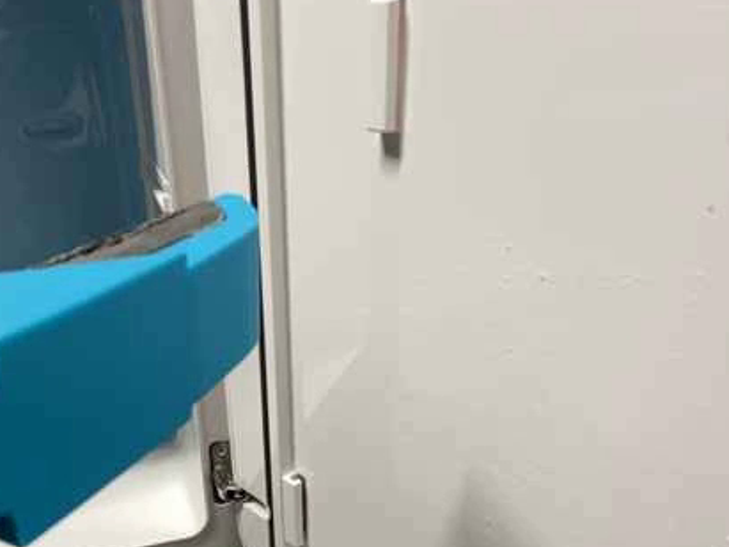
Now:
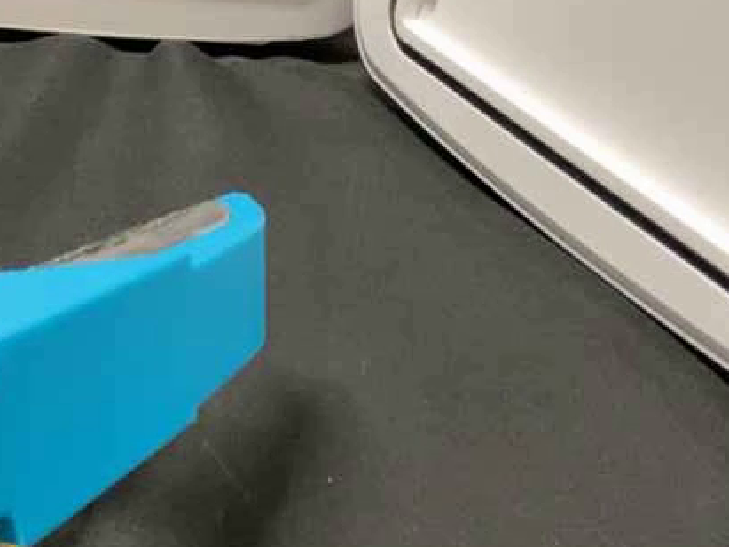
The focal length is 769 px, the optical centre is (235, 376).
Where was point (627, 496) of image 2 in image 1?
out of view
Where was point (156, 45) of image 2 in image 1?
out of view
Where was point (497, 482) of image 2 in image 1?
out of view
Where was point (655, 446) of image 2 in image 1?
out of view
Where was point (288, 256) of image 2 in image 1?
out of view
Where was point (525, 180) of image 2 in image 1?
out of view
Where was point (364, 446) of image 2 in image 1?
out of view
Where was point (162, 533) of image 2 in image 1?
out of view
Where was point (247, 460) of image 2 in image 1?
out of view
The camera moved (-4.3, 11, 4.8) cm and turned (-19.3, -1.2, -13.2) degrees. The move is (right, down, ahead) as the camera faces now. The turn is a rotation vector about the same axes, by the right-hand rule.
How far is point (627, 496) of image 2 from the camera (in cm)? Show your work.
In image 1: out of view, so can't triangulate
Depth ≈ 20.7 cm
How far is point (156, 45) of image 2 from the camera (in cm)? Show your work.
In image 1: out of view, so can't triangulate
Depth ≈ 35.0 cm
